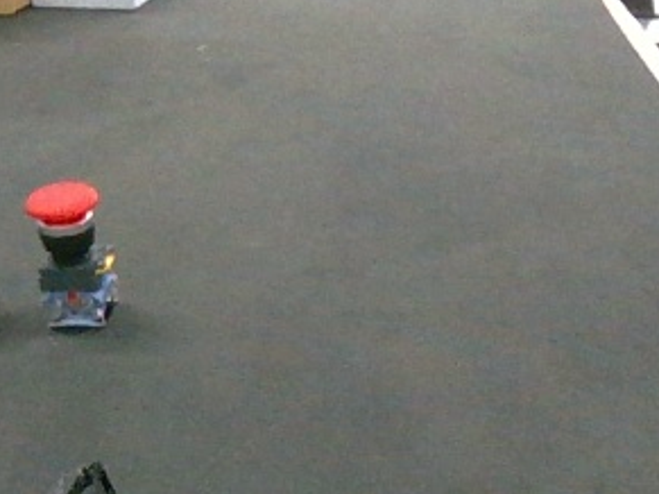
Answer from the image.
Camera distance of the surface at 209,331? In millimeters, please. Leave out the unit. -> 521
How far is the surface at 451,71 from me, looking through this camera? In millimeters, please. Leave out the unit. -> 960
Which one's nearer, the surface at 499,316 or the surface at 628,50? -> surface at 499,316
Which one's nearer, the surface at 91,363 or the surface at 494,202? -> surface at 91,363
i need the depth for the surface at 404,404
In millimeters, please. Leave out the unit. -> 457
